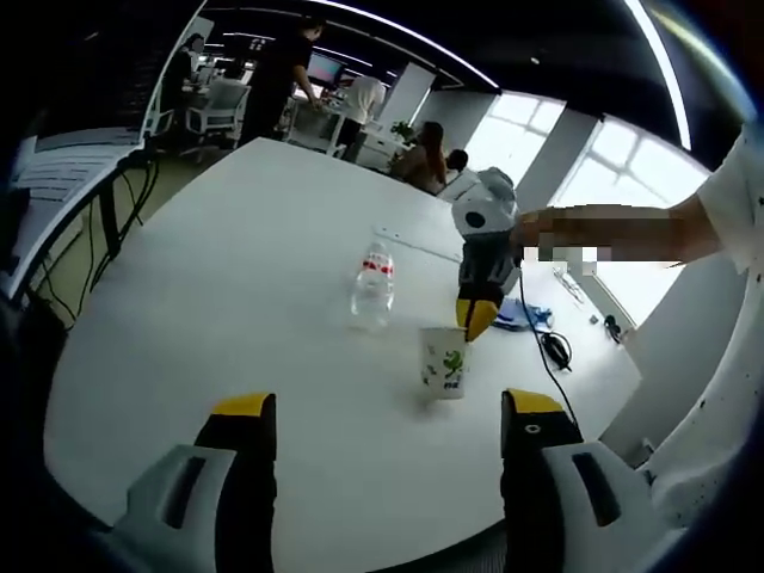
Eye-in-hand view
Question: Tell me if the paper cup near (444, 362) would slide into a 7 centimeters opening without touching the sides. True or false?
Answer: True

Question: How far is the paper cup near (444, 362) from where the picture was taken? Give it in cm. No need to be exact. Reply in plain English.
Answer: 26 centimeters, roughly.

